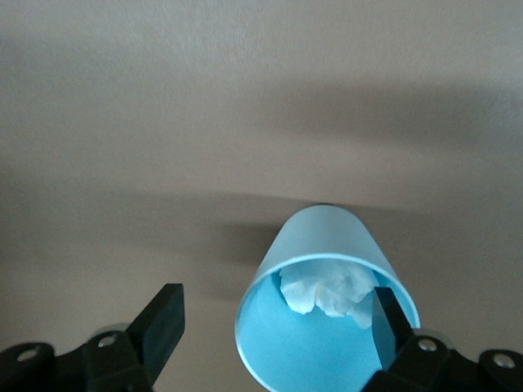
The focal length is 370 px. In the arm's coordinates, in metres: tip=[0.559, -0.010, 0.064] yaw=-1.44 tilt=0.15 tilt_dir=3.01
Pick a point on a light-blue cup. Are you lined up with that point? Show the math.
Light-blue cup: pixel (313, 352)
Where the gripper would land: (284, 270)
Error right in the picture ≈ 0.016 m
Error up in the picture ≈ -0.035 m
Picture right, in the arm's axes = (cos(yaw), sin(yaw)) = (cos(-1.44), sin(-1.44)) = (0.130, -0.991)
Picture up, in the arm's axes = (-sin(yaw), cos(yaw)) = (0.991, 0.130)
Move = error right × picture right + error up × picture up = 0.016 × (0.130, -0.991) + (-0.035) × (0.991, 0.130) = (-0.033, -0.020) m
Goal = tip + move = (0.559, -0.010) + (-0.033, -0.020) = (0.526, -0.030) m
Length of the move = √((-0.033)² + (-0.020)²) = 0.039 m
Lined up (within 0.02 m)? 0.039 ≥ 0.02, so no
